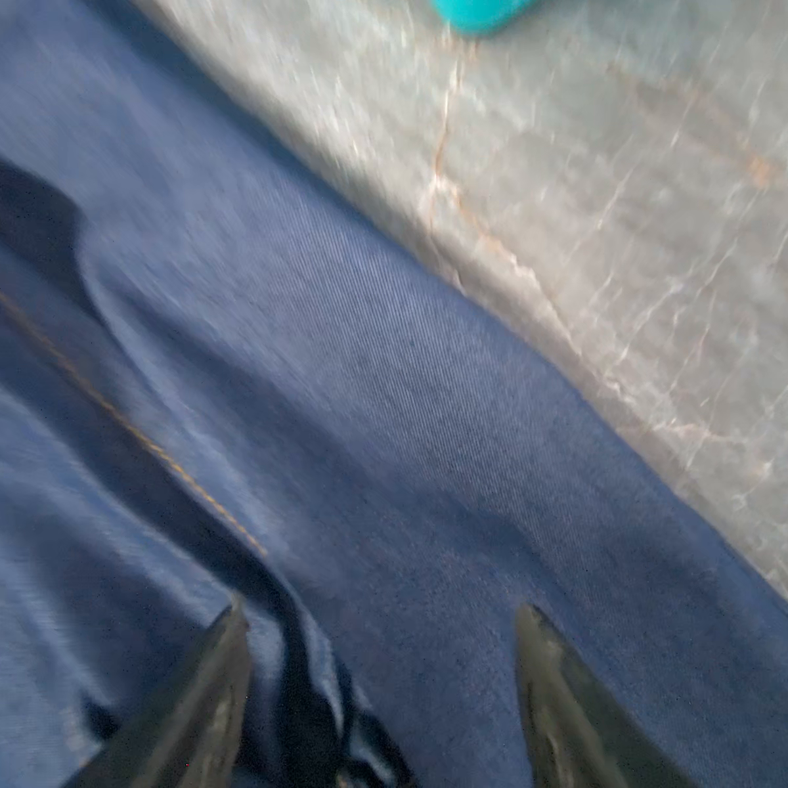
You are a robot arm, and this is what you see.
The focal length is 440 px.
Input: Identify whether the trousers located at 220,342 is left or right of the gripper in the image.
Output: left
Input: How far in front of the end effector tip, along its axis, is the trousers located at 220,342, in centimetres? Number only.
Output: 7.2
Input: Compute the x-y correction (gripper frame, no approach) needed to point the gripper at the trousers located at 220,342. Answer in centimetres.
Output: 4.9 to the left; 3.4 up
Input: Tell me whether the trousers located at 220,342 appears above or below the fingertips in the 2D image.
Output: above
